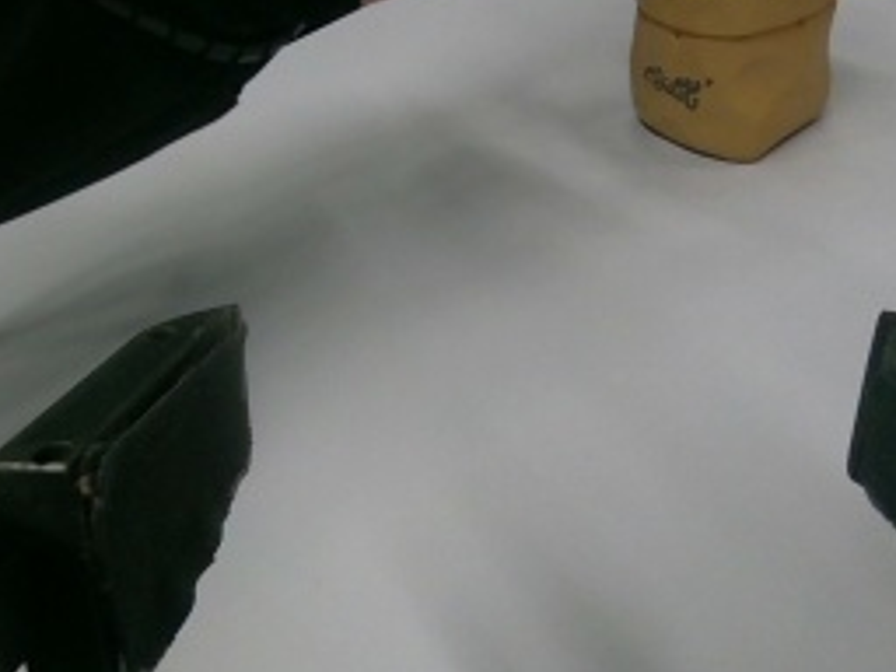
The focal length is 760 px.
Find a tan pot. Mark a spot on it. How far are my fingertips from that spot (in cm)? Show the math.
Where the fingertips would meet: at (534, 359), depth ≈ 11.2 cm
Tan pot: at (736, 36), depth ≈ 28.7 cm
Forward = object depth - fingertip depth = 28.7 - 11.2 = 17.5 cm
Right of the fingertips ≈ 9.0 cm
Down from the fingertips ≈ -11.2 cm
Total distance = √(forward² + right² + down²) = √(17.5² + 9.0² + (-11.2)²) = 22.6 cm
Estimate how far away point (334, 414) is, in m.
0.278
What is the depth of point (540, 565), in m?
0.216
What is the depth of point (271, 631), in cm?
22.2
